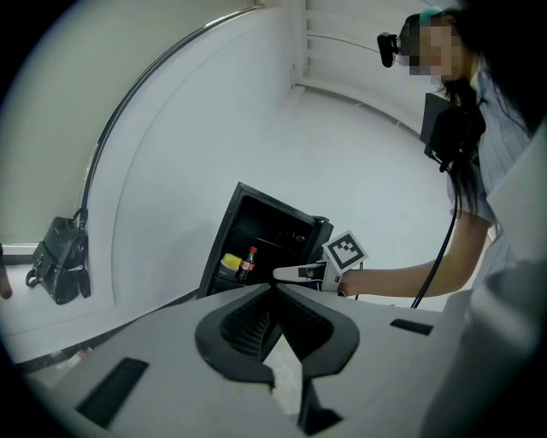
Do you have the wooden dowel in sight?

no

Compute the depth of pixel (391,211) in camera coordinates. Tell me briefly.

Pixel (391,211) appears at a camera distance of 1061mm.

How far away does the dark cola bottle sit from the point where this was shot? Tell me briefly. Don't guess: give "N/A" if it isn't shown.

From where the picture was taken, the dark cola bottle is about 515mm away.

